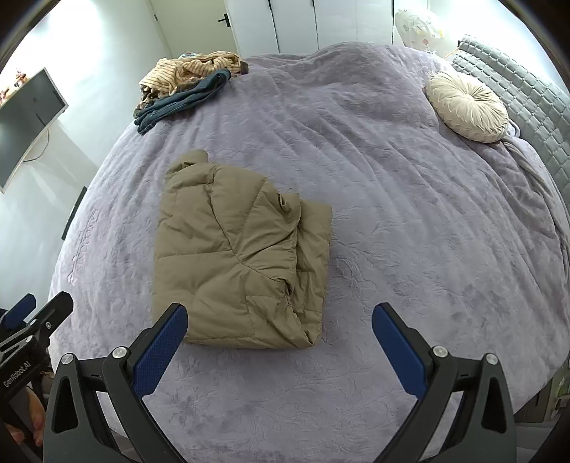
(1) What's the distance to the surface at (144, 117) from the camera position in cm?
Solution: 69.4 cm
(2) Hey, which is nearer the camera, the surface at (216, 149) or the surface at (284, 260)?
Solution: The surface at (284, 260)
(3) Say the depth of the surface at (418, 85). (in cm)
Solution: 57.1 cm
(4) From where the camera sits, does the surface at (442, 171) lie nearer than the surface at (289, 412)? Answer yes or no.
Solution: No
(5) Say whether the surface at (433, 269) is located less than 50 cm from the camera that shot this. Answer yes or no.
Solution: Yes
